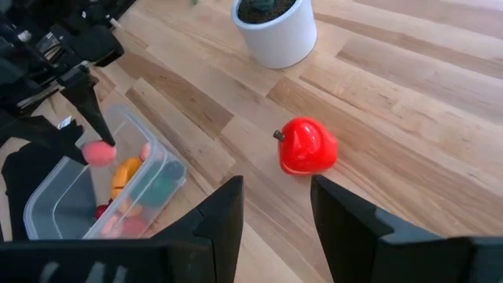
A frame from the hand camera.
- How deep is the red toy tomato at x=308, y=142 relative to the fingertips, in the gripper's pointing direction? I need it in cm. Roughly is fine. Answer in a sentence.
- Only counting the approach direction, the red toy tomato at x=308, y=142 is forward of the fingertip plane by 13 centimeters.
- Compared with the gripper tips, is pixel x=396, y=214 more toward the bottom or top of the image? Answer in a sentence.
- Pixel x=396, y=214 is nearer the bottom of the image than the gripper tips.
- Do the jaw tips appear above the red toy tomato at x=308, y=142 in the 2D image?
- No.
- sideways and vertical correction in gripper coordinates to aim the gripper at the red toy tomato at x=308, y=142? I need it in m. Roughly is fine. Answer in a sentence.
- Aligning the claw with the red toy tomato at x=308, y=142 in the tool frame takes 0.04 meters right and 0.03 meters down.
